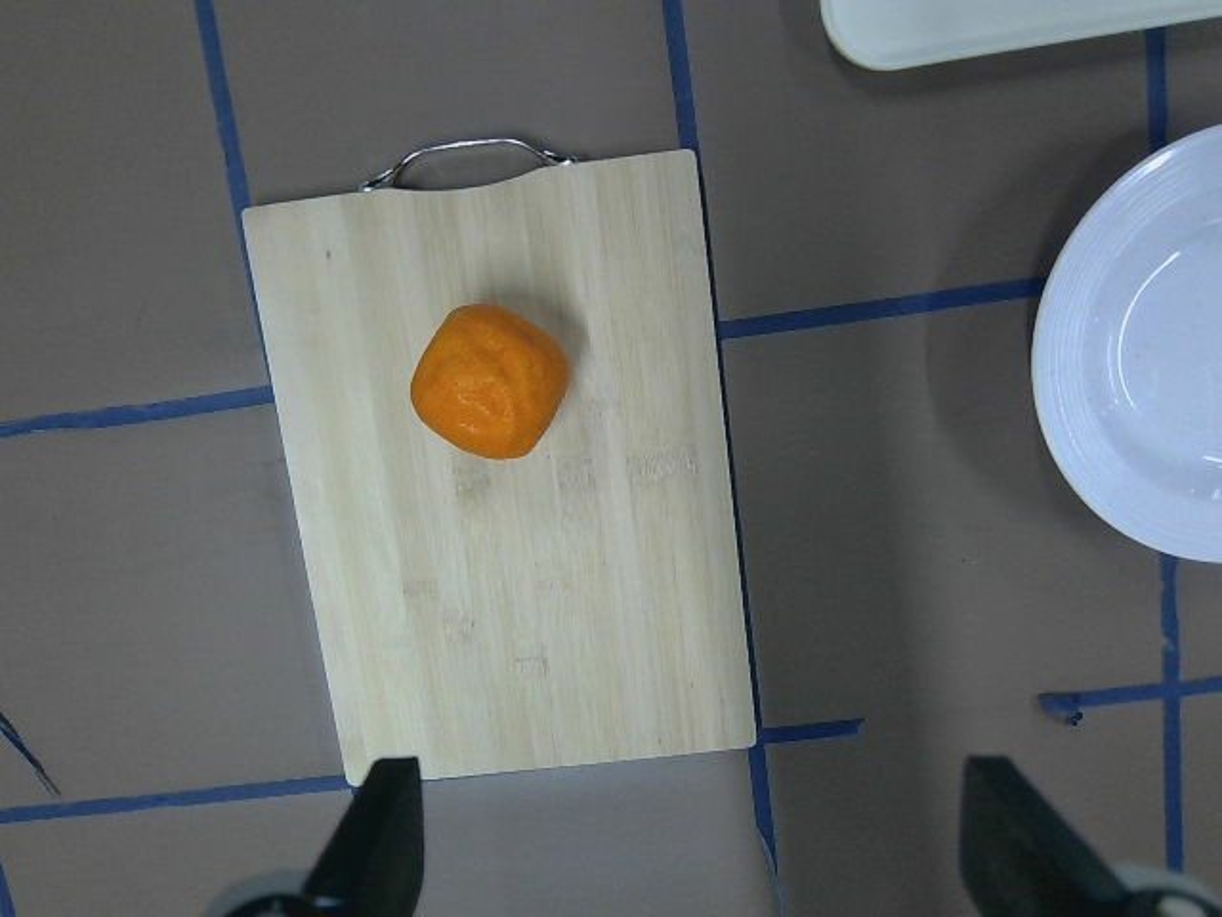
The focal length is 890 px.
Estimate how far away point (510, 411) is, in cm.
40.8
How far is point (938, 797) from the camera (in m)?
0.521
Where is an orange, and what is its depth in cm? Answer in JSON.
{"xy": [489, 381], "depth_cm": 40.6}
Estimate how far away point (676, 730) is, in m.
0.505
